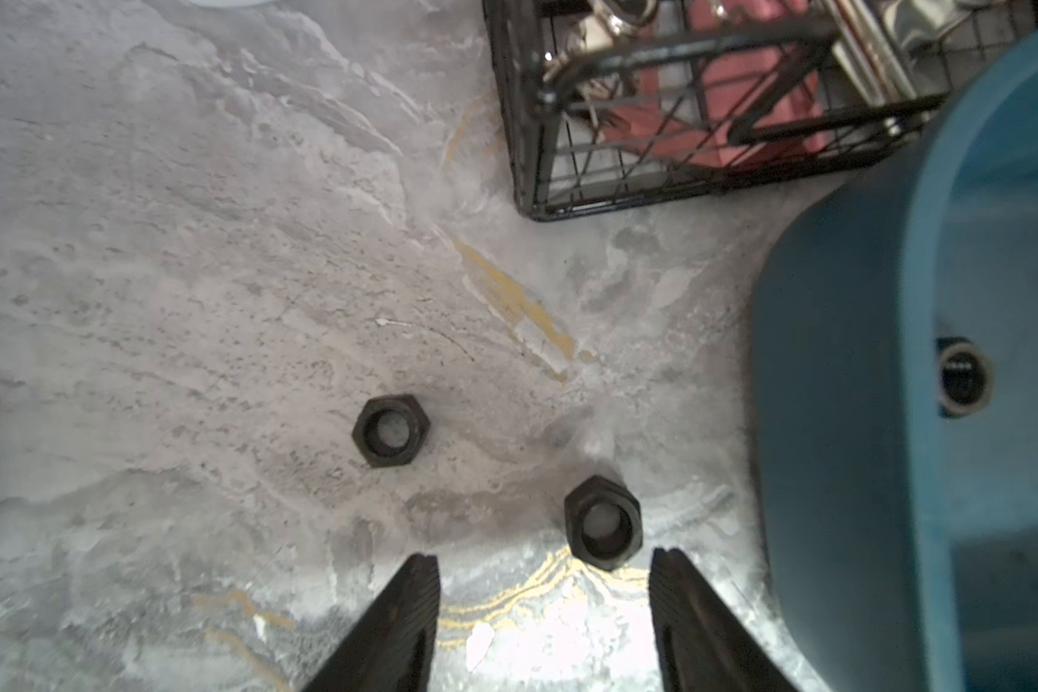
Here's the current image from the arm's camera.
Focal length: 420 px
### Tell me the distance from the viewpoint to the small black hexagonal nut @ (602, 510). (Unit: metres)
around 0.124 metres

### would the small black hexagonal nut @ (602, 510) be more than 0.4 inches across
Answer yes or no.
yes

